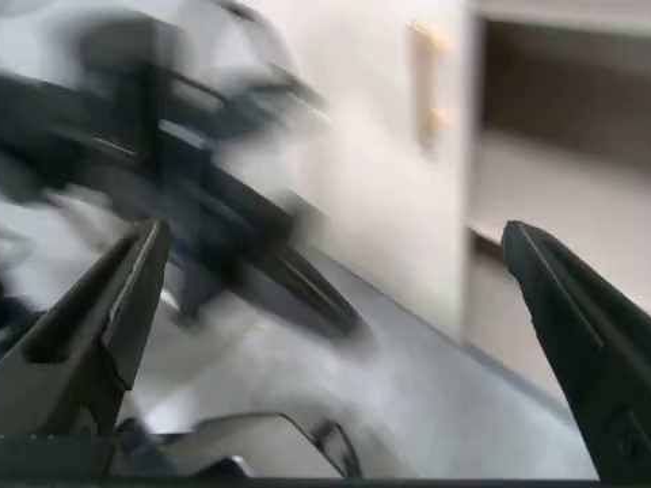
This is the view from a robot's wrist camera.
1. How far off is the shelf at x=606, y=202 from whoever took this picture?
About 644 mm.
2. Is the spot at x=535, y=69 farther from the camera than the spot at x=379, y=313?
No.
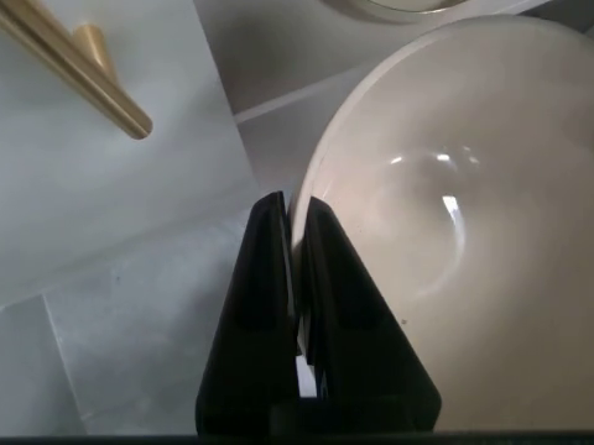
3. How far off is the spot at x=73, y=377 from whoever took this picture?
About 677 mm.
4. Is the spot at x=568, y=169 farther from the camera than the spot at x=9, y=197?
No.
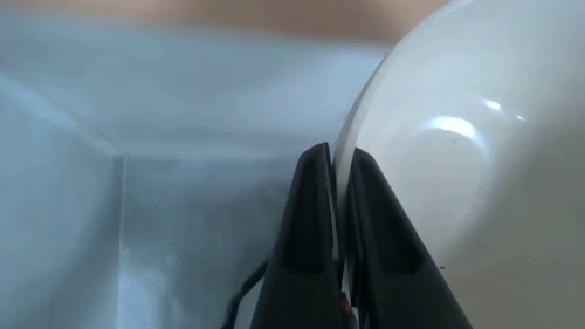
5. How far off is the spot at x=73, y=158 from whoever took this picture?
About 573 mm.
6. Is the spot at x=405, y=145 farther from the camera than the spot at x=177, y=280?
No.
